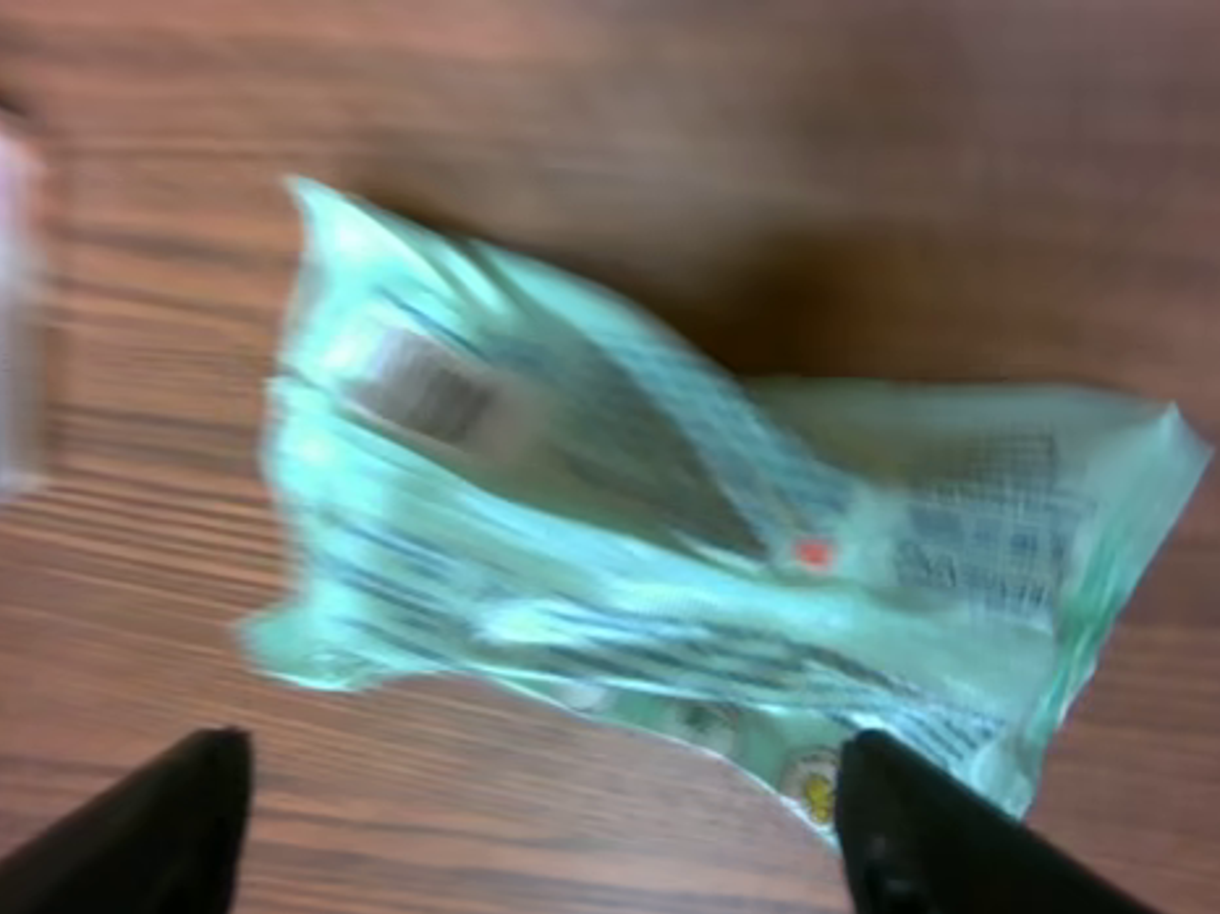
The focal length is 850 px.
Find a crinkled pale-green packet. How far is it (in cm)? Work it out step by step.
Position in the image: (773, 564)
Edge pixels: (270, 432), (1099, 647)
Size in pixels = √((1099 - 270)² + (647 - 432)²) = 856 px
Physical size ≈ 13.8 cm
Distance from the camera = focal length × physical size / size in pixels = 850 × 13.8 / 856 = 13.7 cm
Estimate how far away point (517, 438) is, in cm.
12.8
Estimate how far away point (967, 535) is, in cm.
12.3
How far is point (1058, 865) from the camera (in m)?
0.063
